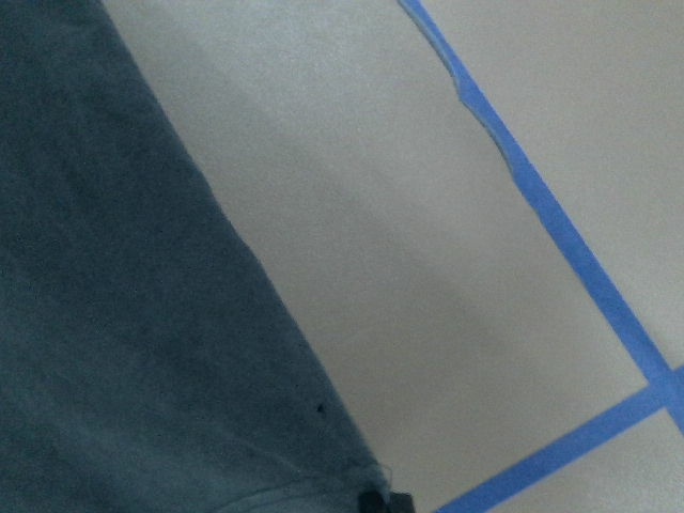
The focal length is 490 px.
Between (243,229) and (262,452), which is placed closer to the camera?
(262,452)

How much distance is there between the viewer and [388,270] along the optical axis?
20.6 cm

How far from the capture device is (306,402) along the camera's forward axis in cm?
18.5

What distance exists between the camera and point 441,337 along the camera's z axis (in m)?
0.20

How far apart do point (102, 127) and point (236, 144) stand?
5.5 centimetres

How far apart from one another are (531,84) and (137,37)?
17.7cm

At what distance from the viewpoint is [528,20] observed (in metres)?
0.21

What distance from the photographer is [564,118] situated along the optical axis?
204 millimetres

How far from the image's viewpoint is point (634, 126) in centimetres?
20.1

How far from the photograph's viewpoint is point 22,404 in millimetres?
190

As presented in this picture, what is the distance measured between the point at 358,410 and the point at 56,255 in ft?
0.45

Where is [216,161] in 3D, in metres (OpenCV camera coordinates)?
(-0.056, -0.041, 0.218)

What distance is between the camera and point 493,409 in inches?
7.76

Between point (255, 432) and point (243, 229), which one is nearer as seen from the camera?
point (255, 432)

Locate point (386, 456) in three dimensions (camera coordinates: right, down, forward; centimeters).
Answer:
(1.7, 8.2, 20.0)

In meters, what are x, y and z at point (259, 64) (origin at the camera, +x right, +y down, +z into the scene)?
(-0.037, -0.085, 0.220)

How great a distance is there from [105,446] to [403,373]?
0.388 ft

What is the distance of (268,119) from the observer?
0.22 metres

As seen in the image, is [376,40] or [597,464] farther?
[376,40]

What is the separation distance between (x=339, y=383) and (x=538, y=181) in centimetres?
11.7

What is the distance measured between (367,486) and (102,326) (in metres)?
0.12
